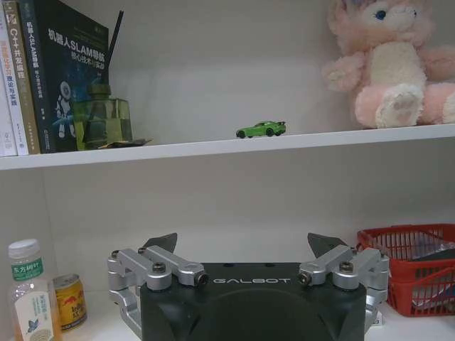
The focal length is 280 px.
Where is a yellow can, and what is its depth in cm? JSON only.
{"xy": [68, 302], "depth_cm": 52.8}
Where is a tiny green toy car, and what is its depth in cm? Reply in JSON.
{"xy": [262, 129], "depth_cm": 44.2}
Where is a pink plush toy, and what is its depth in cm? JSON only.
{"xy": [394, 64], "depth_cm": 47.8}
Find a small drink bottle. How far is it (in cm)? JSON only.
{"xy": [30, 299], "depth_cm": 44.2}
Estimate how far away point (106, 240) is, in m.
0.669
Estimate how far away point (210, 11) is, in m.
0.599
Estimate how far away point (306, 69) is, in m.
0.609
